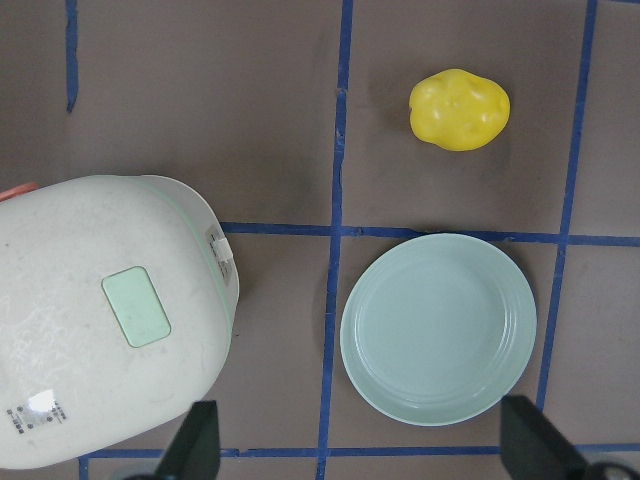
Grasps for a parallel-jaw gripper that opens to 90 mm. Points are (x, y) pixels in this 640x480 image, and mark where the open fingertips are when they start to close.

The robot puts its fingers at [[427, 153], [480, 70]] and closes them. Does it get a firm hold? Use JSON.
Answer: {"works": true}

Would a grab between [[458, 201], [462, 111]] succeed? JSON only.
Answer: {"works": false, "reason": "finger_hits_object"}

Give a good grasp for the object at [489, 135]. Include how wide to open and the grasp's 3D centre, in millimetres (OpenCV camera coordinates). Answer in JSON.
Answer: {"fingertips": [[437, 159], [468, 65]], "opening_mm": 89, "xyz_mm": [118, -116, 431]}

